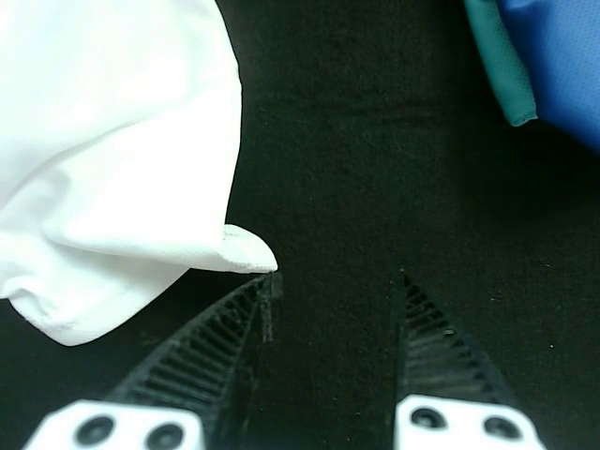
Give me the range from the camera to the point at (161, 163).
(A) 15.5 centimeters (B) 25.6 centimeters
A
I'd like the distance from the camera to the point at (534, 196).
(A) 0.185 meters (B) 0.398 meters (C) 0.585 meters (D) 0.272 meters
A
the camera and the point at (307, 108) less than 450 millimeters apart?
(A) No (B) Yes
B
